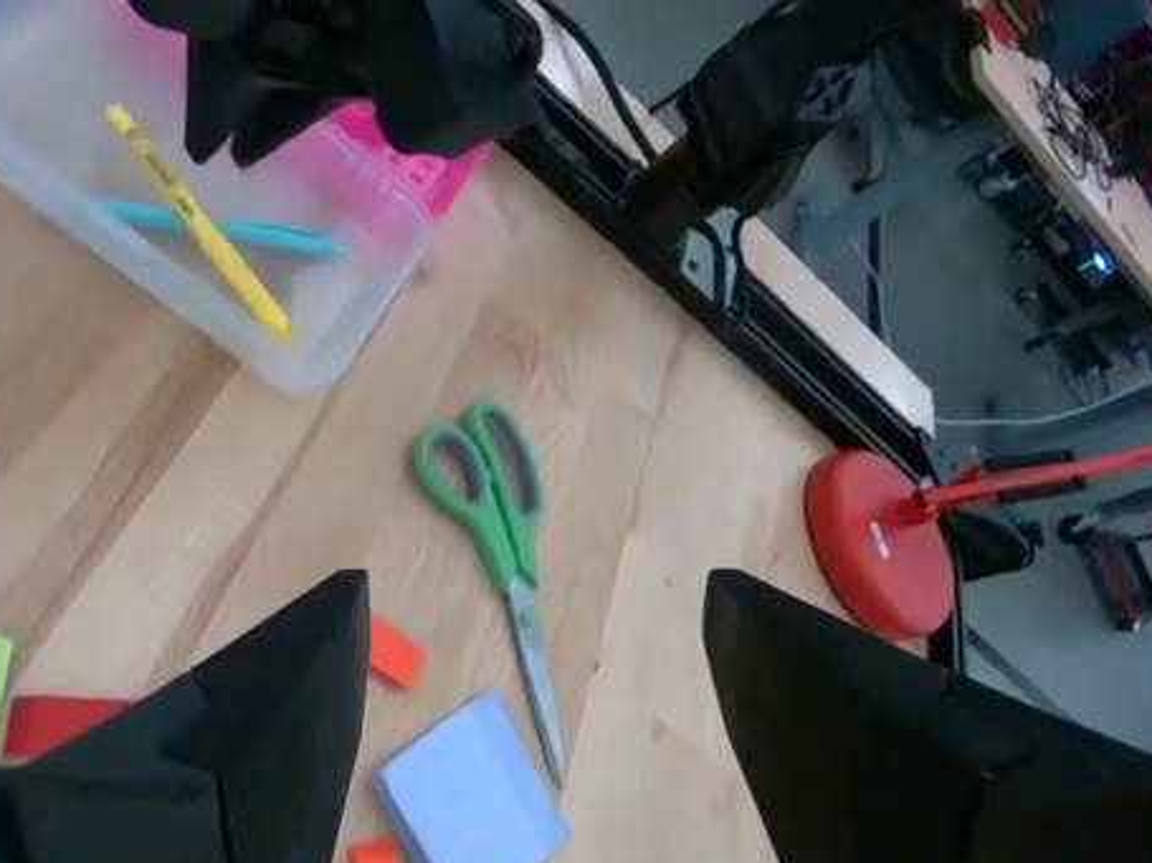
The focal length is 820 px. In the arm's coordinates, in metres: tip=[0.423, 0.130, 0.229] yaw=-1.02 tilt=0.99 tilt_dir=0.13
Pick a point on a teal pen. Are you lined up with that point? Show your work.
Teal pen: pixel (269, 236)
Spot straight below the gripper: (121, 795)
Offset right in the image ≈ 0.017 m
Offset up in the image ≈ 0.259 m
Image right, in the arm's axes = (cos(yaw), sin(yaw)) = (cos(-1.02), sin(-1.02)) = (0.523, -0.852)
Image up, in the arm's axes = (-sin(yaw), cos(yaw)) = (0.852, 0.523)
Move = offset right × image right + offset up × image up = 0.017 × (0.523, -0.852) + 0.259 × (0.852, 0.523) = (0.230, 0.121) m
Goal = tip + move = (0.423, 0.130) + (0.230, 0.121) = (0.653, 0.251) m
Distance to move = √(0.230² + 0.121²) = 0.260 m
Lined up (within 0.02 m)? 0.260 ≥ 0.02, so no
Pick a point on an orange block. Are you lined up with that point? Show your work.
Orange block: pixel (378, 859)
Spot straight below the gripper: (121, 795)
Offset right in the image ≈ 0.101 m
Offset up in the image ≈ -0.016 m
Image right, in the arm's axes = (cos(yaw), sin(yaw)) = (cos(-1.02), sin(-1.02)) = (0.523, -0.852)
Image up, in the arm's axes = (-sin(yaw), cos(yaw)) = (0.852, 0.523)
Move = offset right × image right + offset up × image up = 0.101 × (0.523, -0.852) + (-0.016) × (0.852, 0.523) = (0.039, -0.094) m
Goal = tip + move = (0.423, 0.130) + (0.039, -0.094) = (0.462, 0.036) m
Distance to move = √(0.039² + (-0.094)²) = 0.102 m
Lined up (within 0.02 m)? 0.102 ≥ 0.02, so no
